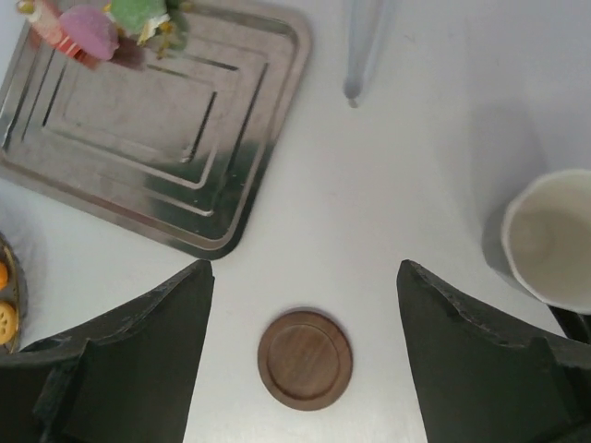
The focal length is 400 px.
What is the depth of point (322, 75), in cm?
38.8
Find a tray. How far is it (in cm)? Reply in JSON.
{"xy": [155, 138], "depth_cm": 42.3}
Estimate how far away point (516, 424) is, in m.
0.066
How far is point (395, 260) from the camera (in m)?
0.357
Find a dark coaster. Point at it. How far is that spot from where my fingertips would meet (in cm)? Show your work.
Where the fingertips would meet: at (305, 267), depth ~ 14.9 cm
Dark coaster: at (305, 359), depth ~ 36.4 cm
Forward = object depth - fingertip depth = 36.4 - 14.9 = 21.5 cm
Right of the fingertips ~ -0.3 cm
Down from the fingertips ~ 10.9 cm
Straight-line distance = sqrt(forward**2 + right**2 + down**2) = sqrt(21.5**2 + (-0.3)**2 + 10.9**2) = 24.1 cm
